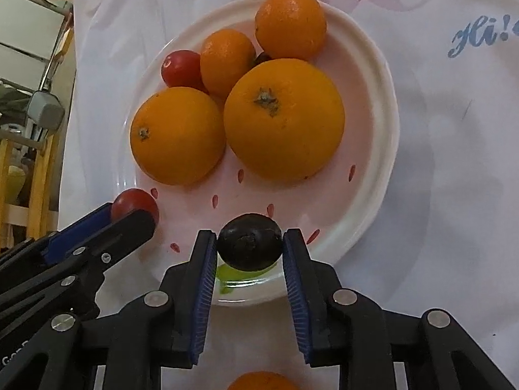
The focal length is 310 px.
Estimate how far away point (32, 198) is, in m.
1.256
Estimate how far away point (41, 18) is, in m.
1.956
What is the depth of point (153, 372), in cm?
5.4
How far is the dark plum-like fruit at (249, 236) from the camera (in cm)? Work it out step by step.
Actual size ~ 2.3 cm
Edges: (249, 213), (249, 272)
Size in the image = 272 - 213 = 59 px
Depth = focal length * actual size / size in the image = 310 * 2.3 / 59 = 12.1 cm
